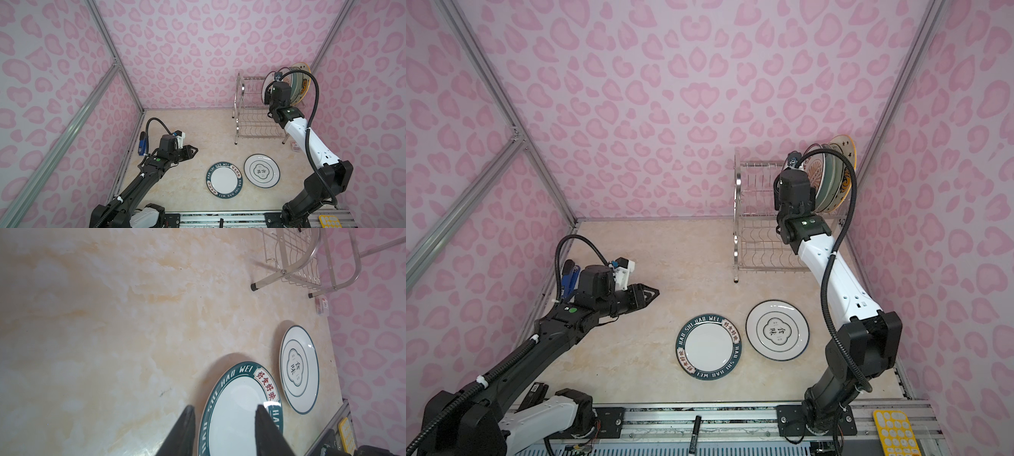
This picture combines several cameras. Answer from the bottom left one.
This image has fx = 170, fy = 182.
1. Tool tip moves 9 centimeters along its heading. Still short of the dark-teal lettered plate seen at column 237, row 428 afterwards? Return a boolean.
true
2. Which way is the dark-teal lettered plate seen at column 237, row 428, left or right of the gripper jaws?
right
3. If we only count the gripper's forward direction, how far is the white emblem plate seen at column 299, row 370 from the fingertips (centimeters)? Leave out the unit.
28.5
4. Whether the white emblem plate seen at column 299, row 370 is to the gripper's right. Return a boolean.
true
